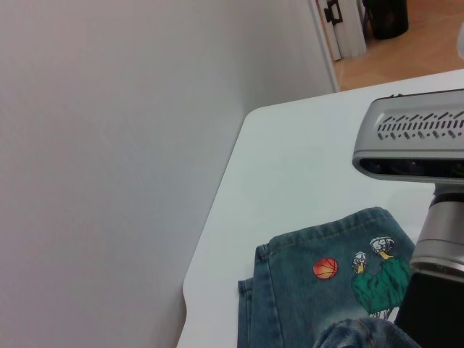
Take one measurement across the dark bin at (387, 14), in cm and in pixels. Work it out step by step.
True span ≈ 16.1 cm
Opposite edges: (369, 19), (407, 19)
Span in the image = 407 - 369 = 38 px
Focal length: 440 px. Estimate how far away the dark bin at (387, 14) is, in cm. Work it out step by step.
Distance from the camera = focal length × true span / span in the image = 440 × 16.1 / 38 = 186.4 cm
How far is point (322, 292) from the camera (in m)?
0.457
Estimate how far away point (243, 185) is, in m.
0.638
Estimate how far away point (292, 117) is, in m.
0.713
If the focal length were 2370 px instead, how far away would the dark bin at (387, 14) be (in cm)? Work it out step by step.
Distance from the camera = focal length × true span / span in the image = 2370 × 16.1 / 38 = 1004.1 cm
